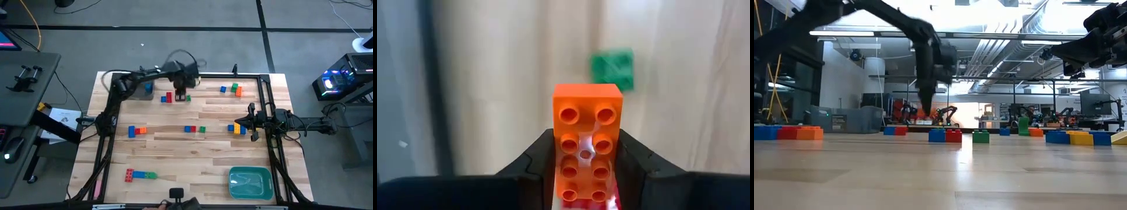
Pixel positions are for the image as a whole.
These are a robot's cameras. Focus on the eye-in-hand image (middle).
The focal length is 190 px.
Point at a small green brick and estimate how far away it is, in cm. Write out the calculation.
Position in the image: (613, 69)
Edges: (590, 70), (633, 70)
Apparent size = 633 - 590 = 43 px
True size ≈ 3.6 cm
Distance from the camera = focal length × true size / apparent size = 190 × 3.6 / 43 = 15.9 cm
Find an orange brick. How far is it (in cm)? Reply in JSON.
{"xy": [587, 143], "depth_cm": 9.2}
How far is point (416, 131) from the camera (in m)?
0.200
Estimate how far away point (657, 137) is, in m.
0.174
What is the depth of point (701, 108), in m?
0.163
